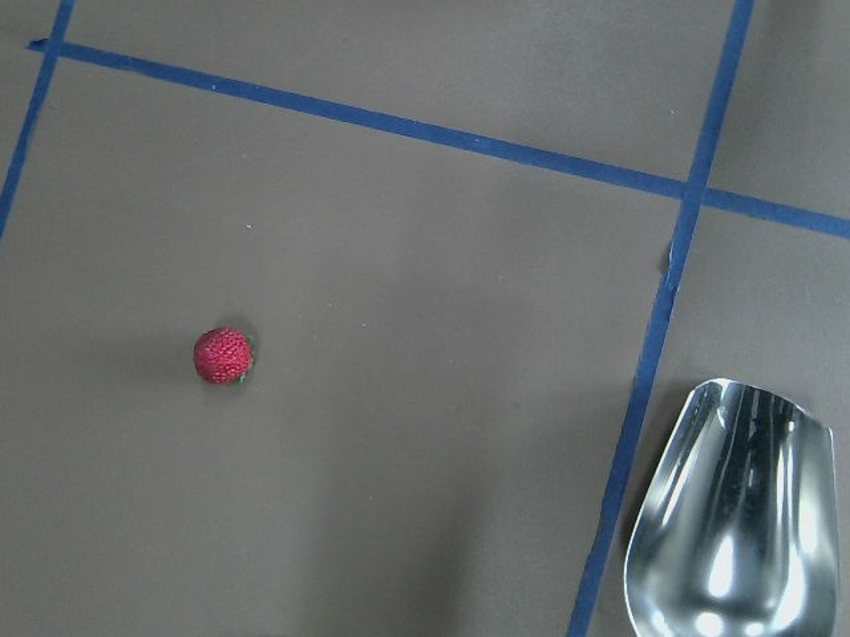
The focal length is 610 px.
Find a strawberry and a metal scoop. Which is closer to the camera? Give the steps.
Strawberry: at (222, 351), depth ≈ 33.6 cm
Metal scoop: at (733, 554), depth ≈ 30.2 cm
Comparison: 30.2 < 33.6
Closer: metal scoop
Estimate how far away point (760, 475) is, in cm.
30.7
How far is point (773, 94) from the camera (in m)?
0.334
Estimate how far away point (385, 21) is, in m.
0.363
